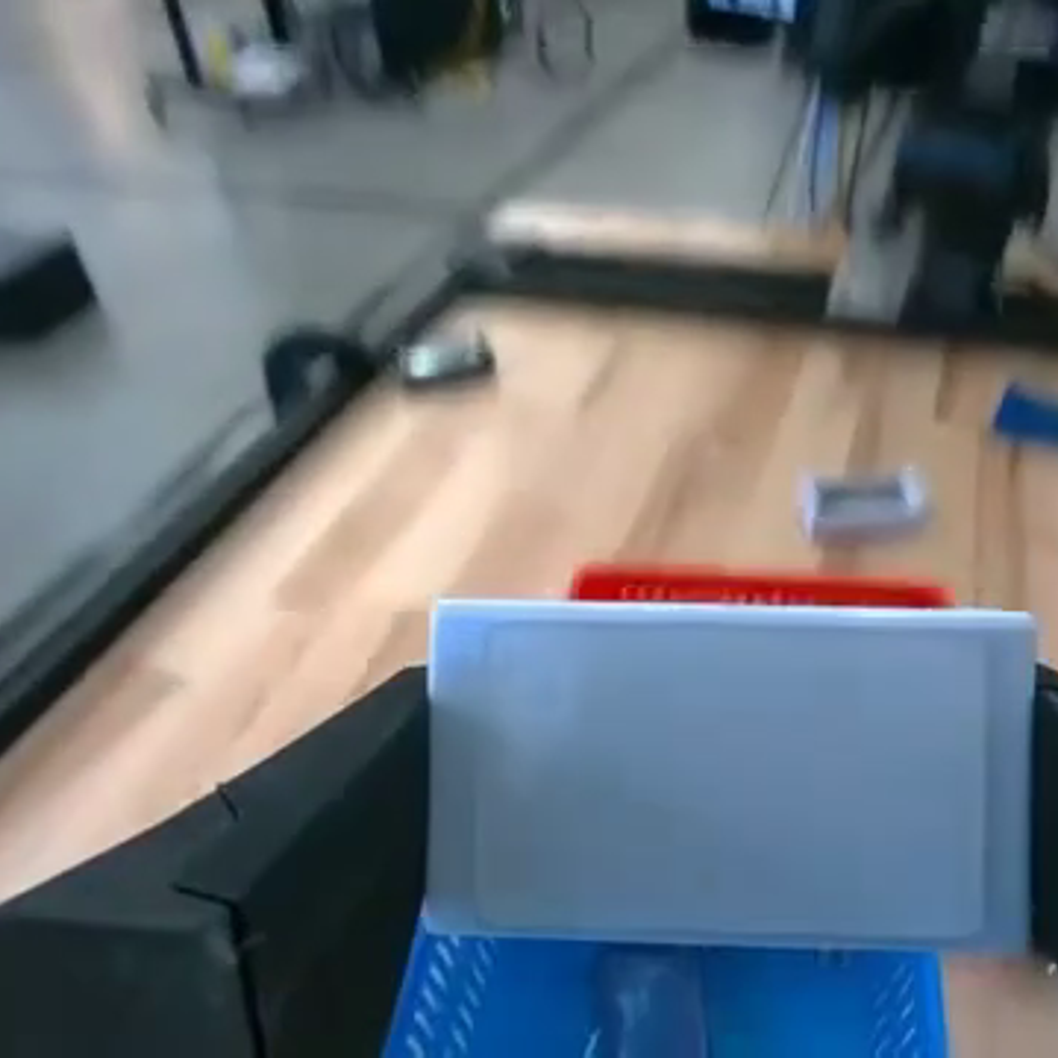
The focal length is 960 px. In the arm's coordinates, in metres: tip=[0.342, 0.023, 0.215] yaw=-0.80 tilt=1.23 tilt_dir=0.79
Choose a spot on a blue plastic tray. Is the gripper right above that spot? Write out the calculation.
Blue plastic tray: pixel (498, 994)
Going straight down, the gripper lands at: (722, 704)
Offset right in the picture ≈ -0.069 m
Offset up in the picture ≈ 0.074 m, ignoring height (the point only appears below the landing spot because of the viewpoint)
Picture right, in the arm's axes = (cos(yaw), sin(yaw)) = (cos(-0.80), sin(-0.80)) = (0.697, -0.717)
Picture up, in the arm's axes = (-sin(yaw), cos(yaw)) = (0.717, 0.697)
Move = offset right × picture right + offset up × picture up = -0.069 × (0.697, -0.717) + 0.074 × (0.717, 0.697) = (0.005, 0.101) m
Target = tip + move = (0.342, 0.023) + (0.005, 0.101) = (0.347, 0.124) m
Length of the move = √(0.005² + 0.101²) = 0.101 m
Lined up (within 0.02 m)? 0.101 ≥ 0.02, so no
